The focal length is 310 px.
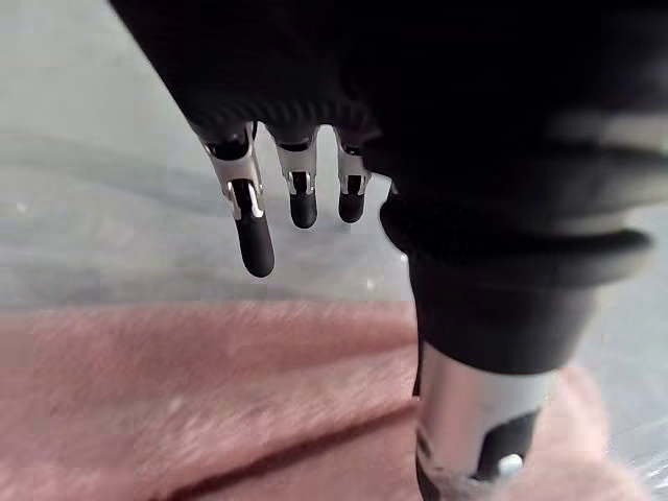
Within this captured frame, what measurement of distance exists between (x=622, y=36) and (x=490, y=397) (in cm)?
7.0

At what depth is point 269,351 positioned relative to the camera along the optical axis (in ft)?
0.456

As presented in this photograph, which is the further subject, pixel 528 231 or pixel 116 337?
pixel 116 337

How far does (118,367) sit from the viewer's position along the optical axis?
127 mm

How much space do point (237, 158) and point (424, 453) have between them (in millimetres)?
119

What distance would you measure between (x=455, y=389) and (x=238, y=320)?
9.9cm

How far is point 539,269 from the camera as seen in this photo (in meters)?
0.057

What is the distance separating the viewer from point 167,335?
13.5 centimetres

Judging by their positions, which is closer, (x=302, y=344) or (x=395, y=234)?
(x=395, y=234)

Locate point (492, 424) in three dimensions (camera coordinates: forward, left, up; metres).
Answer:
(0.081, -0.038, -0.042)

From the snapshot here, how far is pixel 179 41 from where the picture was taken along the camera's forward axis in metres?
0.060

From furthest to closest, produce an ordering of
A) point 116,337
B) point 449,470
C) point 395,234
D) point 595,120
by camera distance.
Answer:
point 116,337
point 449,470
point 395,234
point 595,120

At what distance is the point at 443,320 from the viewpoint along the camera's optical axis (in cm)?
7.2

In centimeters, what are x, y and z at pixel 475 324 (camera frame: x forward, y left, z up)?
(6.7, -2.8, -1.3)

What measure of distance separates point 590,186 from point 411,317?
0.116 m

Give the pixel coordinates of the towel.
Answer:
[210, 397]

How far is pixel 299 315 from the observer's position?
0.486 feet

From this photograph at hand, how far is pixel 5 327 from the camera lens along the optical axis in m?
0.123
